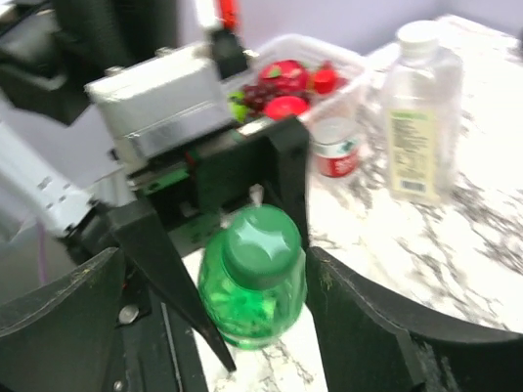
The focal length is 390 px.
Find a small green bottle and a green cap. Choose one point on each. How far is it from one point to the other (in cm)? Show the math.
Small green bottle: at (251, 282), depth ≈ 15.1 cm
Green cap: at (262, 239), depth ≈ 14.2 cm
Offset across the image ≈ 1.8 cm
Depth offset = 15.1 - 14.2 = 0.9 cm
Total distance = sqrt(offset across the image^2 + depth offset^2) = sqrt(1.8^2 + 0.9^2) = 2.0 cm
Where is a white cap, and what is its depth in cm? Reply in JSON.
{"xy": [418, 41], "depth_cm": 37.5}
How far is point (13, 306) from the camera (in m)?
0.09
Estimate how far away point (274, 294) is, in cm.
17.3
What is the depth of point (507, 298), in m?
0.40
